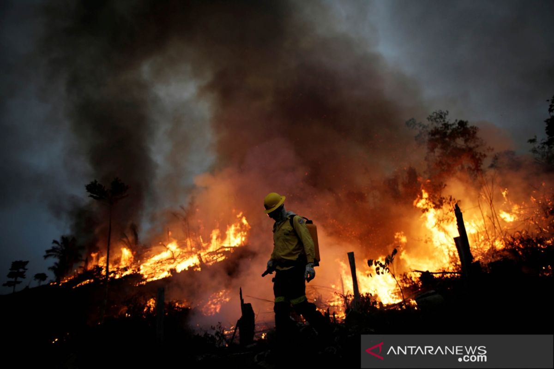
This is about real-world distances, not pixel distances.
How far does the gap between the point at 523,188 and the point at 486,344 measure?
2673cm

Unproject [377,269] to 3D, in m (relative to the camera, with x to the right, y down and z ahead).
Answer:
(2.93, 2.46, 7.36)

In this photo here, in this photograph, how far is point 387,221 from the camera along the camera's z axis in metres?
26.3

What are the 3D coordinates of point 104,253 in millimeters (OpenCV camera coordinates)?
(-30813, 12416, 45281)

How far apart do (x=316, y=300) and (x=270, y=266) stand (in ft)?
44.7

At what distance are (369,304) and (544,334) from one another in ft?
20.7

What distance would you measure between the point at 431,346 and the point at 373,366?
0.87 m

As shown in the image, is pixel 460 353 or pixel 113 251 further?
pixel 113 251

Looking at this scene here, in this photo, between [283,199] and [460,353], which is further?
[283,199]

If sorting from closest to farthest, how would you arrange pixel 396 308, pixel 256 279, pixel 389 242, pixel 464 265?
pixel 464 265 → pixel 396 308 → pixel 256 279 → pixel 389 242

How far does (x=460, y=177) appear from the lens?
25188 mm

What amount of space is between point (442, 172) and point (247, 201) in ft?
65.9

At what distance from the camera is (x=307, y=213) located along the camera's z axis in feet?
84.6

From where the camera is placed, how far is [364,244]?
24.2 m

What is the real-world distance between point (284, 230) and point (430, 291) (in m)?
5.01

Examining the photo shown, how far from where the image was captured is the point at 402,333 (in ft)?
13.3

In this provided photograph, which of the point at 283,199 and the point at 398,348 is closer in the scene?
the point at 398,348

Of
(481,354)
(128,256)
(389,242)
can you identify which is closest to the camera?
(481,354)

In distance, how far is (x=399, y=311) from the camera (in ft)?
19.5

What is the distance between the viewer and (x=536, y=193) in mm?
20688

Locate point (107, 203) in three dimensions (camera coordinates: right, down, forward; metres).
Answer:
(-18.05, 2.04, 26.95)

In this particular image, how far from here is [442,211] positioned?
2345 cm

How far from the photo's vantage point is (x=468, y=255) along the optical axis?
18.9 feet
